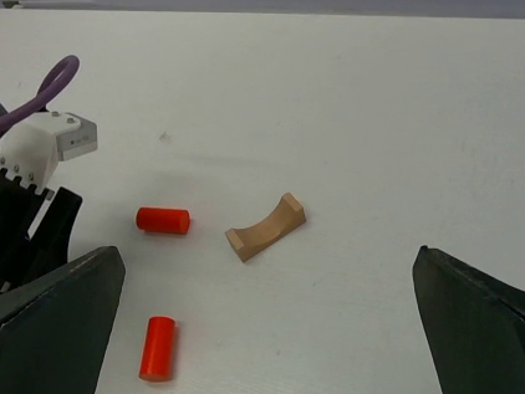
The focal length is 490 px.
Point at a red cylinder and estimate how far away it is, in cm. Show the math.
Location: (159, 341)
Edge pixels: (155, 380), (160, 317)
Size in pixels = √((160 − 155)² + (380 − 317)²) = 63 px
Actual size ≈ 5.1 cm
Depth = focal length × actual size / size in pixels = 490 × 5.1 / 63 = 39.7 cm
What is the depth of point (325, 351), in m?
0.40
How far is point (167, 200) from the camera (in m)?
0.53
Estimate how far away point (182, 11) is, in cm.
76.4
